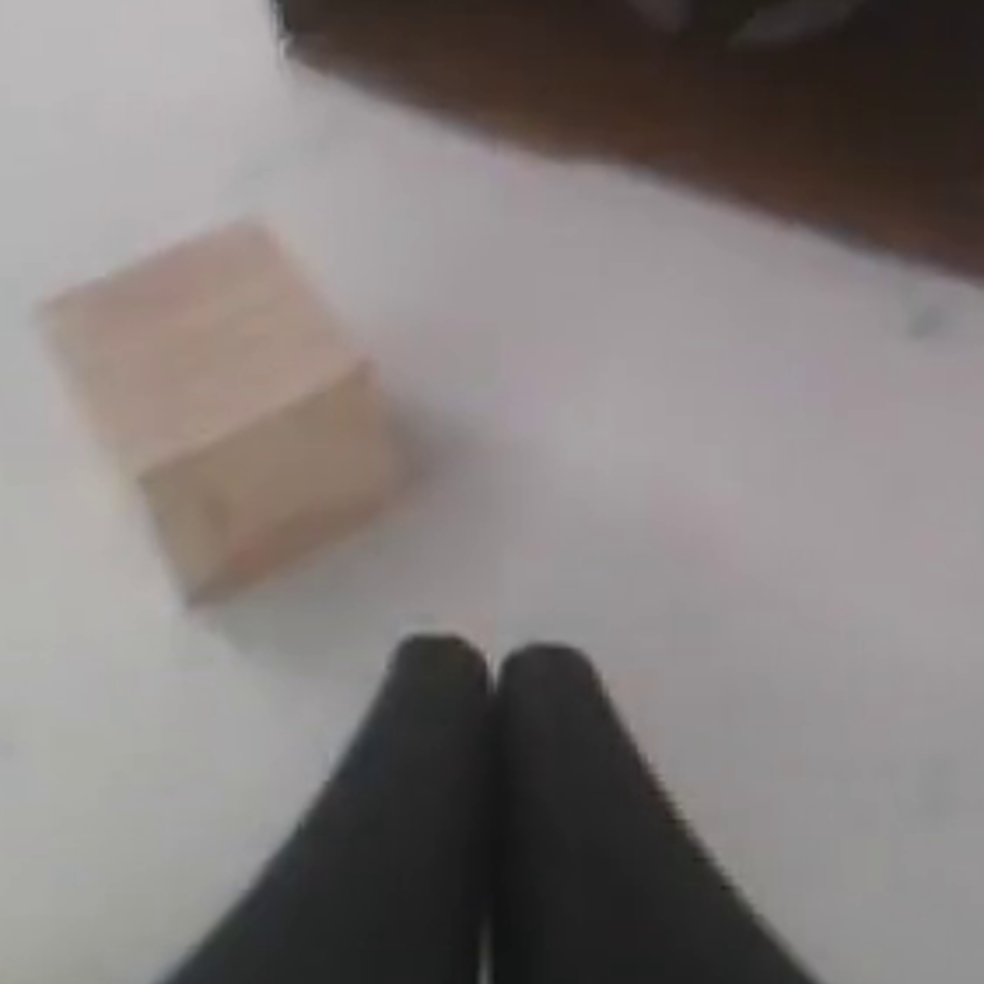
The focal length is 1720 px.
What does the light wooden cube measure across? Reply in plain English.
I'd say 58 mm.
wondering how long the light wooden cube is
Reply in plain English.
It's about 82 mm long.
the depth at the light wooden cube? Reply in plain English.
About 388 mm from the camera.
